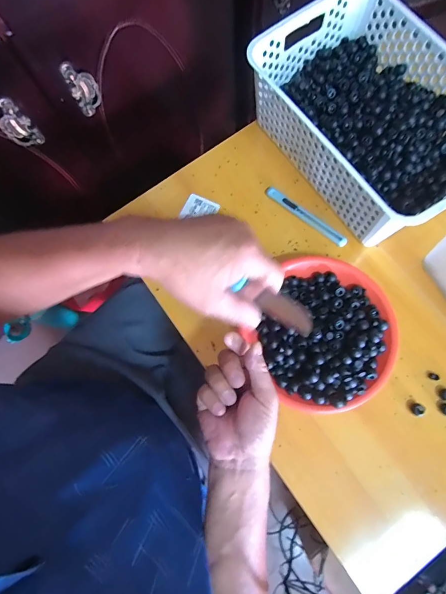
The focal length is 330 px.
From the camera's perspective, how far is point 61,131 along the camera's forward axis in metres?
0.56

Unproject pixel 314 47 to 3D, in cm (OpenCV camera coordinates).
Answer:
(13.3, -36.5, 48.5)

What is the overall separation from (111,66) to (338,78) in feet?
1.11

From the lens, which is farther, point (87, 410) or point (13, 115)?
point (13, 115)

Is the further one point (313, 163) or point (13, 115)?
point (13, 115)

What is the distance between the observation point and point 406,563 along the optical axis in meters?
0.37

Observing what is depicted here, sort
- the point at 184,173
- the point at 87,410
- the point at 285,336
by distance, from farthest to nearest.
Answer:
the point at 184,173
the point at 285,336
the point at 87,410

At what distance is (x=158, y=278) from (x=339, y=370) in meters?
0.25

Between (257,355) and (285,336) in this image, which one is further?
(285,336)

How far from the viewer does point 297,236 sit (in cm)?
47.6

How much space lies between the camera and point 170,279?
273mm

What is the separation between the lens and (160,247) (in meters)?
0.27

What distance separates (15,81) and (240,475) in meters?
0.57

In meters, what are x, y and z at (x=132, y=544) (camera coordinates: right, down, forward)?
(-0.069, 0.191, 0.253)

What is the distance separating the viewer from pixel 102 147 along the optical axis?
60.9cm

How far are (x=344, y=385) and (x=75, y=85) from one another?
1.874 feet

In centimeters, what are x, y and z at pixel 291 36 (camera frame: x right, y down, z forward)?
(9.3, -35.2, 44.9)

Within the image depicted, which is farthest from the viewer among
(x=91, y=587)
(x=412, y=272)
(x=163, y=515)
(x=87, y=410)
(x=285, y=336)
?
(x=412, y=272)

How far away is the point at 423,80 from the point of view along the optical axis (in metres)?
0.45

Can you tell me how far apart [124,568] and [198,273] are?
0.22m

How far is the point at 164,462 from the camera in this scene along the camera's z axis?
0.35m

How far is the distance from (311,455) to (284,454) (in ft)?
0.11

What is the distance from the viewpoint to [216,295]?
28.0 centimetres
